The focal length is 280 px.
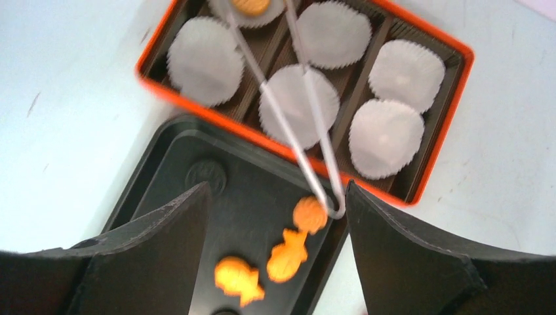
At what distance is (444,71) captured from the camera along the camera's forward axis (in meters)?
0.345

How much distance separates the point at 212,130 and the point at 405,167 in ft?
0.745

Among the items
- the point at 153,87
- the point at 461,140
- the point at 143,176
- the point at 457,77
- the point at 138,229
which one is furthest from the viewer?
the point at 461,140

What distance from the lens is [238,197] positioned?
32.8cm

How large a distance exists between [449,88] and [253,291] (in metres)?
0.325

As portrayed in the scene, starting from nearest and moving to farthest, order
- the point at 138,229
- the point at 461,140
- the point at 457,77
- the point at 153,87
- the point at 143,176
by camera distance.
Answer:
the point at 138,229, the point at 153,87, the point at 143,176, the point at 457,77, the point at 461,140

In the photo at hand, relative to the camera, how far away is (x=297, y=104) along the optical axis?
1.097 ft

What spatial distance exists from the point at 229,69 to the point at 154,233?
0.861 feet

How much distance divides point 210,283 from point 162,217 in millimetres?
256

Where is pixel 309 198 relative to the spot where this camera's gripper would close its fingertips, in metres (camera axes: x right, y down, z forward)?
(0.036, 0.031, 0.185)

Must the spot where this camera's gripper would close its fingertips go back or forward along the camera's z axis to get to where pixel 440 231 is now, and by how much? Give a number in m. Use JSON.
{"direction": "back", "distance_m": 0.063}

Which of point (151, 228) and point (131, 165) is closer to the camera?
point (151, 228)

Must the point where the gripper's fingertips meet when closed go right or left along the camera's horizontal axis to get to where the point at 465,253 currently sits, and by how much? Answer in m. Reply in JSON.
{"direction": "right", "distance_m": 0.044}

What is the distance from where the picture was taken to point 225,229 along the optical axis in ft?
1.063

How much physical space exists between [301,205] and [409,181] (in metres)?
0.126

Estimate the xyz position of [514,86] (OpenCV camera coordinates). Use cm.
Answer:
(32.7, -9.9, 39.1)

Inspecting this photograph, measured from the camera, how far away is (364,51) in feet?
1.088

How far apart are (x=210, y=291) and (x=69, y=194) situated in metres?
0.187

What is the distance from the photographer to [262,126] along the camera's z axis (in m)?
0.315

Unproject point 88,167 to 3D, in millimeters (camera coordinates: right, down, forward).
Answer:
(-210, 10, 307)

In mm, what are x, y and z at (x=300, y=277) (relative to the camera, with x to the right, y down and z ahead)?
(24, 141, 333)

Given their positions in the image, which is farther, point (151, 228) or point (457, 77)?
point (457, 77)

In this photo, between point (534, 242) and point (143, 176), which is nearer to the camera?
point (143, 176)

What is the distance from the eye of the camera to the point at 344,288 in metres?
0.342

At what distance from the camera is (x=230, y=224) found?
1.067 ft

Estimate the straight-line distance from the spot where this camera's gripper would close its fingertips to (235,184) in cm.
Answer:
18.6

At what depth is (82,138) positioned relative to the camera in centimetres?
30.7
